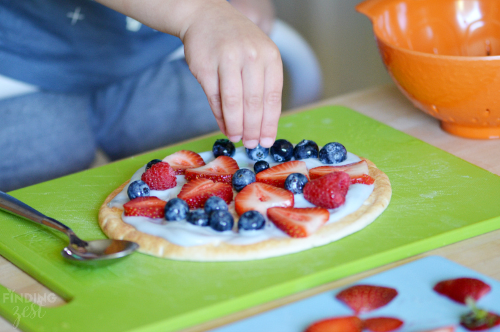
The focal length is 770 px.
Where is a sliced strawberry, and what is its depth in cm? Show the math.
Position in the image: (299, 220)
Edges: (269, 218), (327, 220)
Size in the image = sqrt((327 - 269)^2 + (220 - 218)^2) = 58 px
Physical size ≈ 3.6 cm
Distance from the camera = focal length * physical size / size in the image = 770 * 3.6 / 58 = 47.8 cm
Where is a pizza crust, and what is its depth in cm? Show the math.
Position in the image: (255, 248)
Edges: (109, 236), (387, 206)
Size in the image = sqrt((387 - 109)^2 + (236 - 206)^2) = 280 px
Physical size ≈ 17.2 cm
Distance from the camera = focal length * physical size / size in the image = 770 * 17.2 / 280 = 47.3 cm
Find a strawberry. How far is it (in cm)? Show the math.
Position in the image: (366, 297)
Edges: (337, 298), (397, 294)
Size in the image = sqrt((397 - 337)^2 + (298 - 294)^2) = 60 px
Physical size ≈ 3.2 cm
Distance from the camera = focal length * physical size / size in the image = 770 * 3.2 / 60 = 41.1 cm
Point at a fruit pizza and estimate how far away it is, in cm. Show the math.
Position in the image: (247, 201)
Edges: (99, 217), (391, 189)
Size in the image = sqrt((391 - 99)^2 + (217 - 189)^2) = 293 px
Physical size ≈ 19.1 cm
Distance from the camera = focal length * physical size / size in the image = 770 * 19.1 / 293 = 50.2 cm
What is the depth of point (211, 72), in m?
0.506
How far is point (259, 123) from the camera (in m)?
0.521
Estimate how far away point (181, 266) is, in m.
0.460
